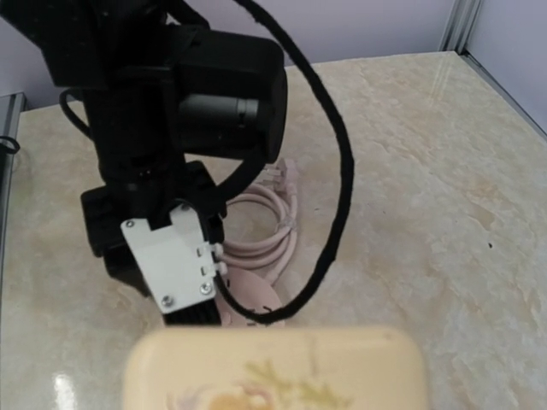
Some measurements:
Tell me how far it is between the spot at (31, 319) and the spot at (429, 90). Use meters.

0.594 m.

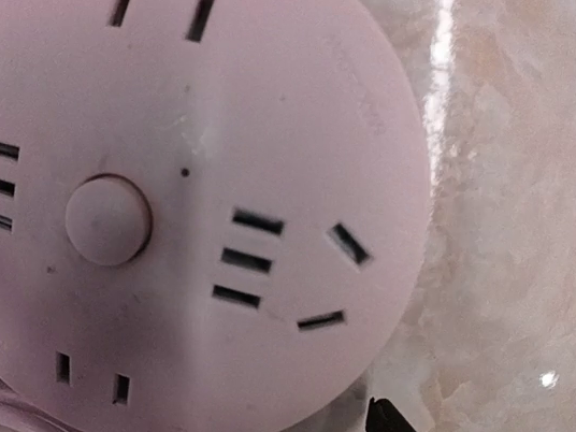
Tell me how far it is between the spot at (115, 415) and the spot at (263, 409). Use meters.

0.029 m.

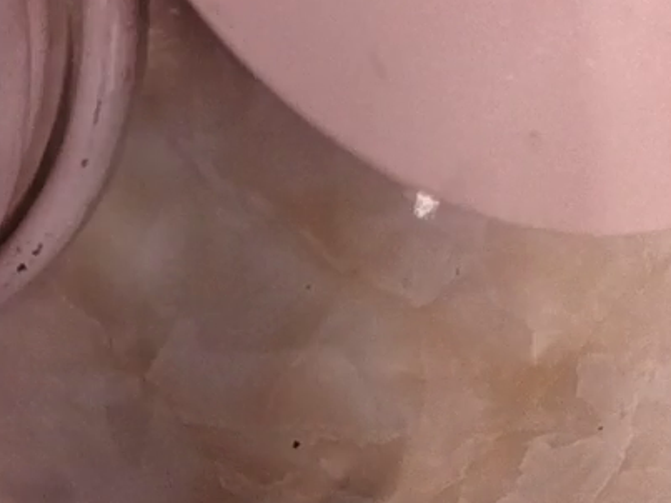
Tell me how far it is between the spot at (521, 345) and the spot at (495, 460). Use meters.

0.029 m.

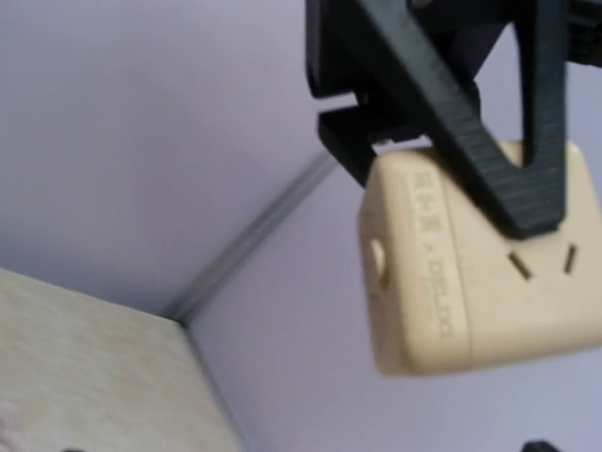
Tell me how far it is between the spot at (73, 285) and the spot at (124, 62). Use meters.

0.368 m.

